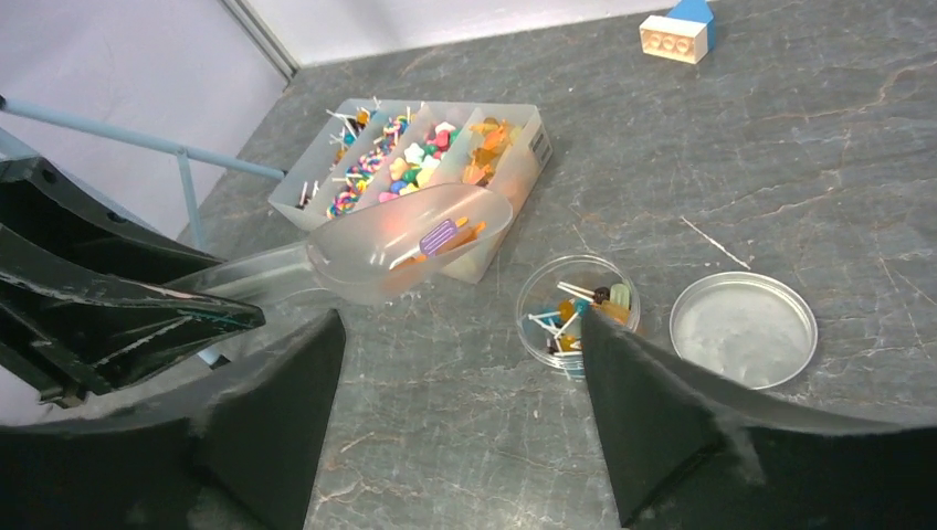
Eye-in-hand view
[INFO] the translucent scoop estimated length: 0.158 meters
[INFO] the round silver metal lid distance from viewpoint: 0.321 meters
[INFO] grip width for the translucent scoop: 0.051 meters
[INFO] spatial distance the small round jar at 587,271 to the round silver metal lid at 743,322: 0.119 meters
